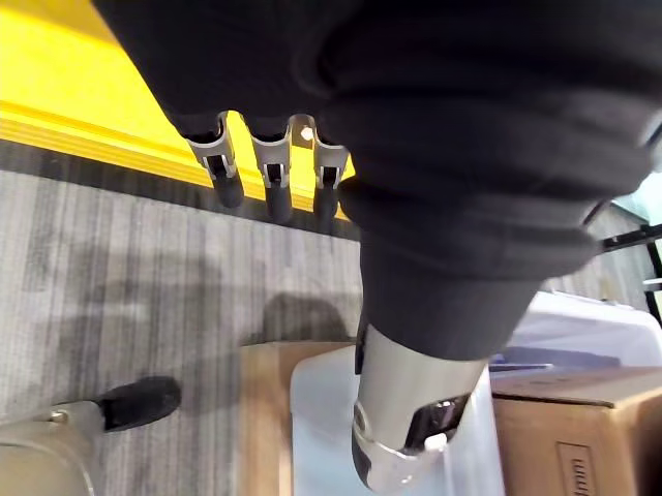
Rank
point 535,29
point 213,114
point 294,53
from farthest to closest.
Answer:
1. point 213,114
2. point 294,53
3. point 535,29

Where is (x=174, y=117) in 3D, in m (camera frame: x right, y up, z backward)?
(-0.051, 0.044, -0.097)

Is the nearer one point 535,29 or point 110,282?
point 535,29

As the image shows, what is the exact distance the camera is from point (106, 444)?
0.478 meters

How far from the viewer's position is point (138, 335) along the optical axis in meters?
0.530

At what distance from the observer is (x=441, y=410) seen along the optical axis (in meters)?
0.084

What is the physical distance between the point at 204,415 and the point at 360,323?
579mm

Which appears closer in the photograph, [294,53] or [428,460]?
[294,53]

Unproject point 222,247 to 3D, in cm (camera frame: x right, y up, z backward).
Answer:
(-23.4, 2.4, -63.5)

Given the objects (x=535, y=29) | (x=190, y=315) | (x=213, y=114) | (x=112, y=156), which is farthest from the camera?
(x=190, y=315)

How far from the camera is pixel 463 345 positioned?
7.2cm

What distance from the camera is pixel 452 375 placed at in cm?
7.7

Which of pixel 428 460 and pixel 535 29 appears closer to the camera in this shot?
pixel 535 29

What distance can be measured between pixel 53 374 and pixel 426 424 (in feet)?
1.963

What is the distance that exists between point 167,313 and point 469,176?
0.611 metres

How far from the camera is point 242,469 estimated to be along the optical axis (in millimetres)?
562

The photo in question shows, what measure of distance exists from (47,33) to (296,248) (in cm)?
49.7

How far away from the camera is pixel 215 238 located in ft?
2.078

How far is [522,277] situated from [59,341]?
63.1cm

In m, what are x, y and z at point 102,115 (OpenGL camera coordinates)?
(-0.278, 0.171, -0.371)

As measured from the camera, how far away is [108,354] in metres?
0.504

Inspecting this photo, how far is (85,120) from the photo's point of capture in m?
0.364

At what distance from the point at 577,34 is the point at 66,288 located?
2.148 ft
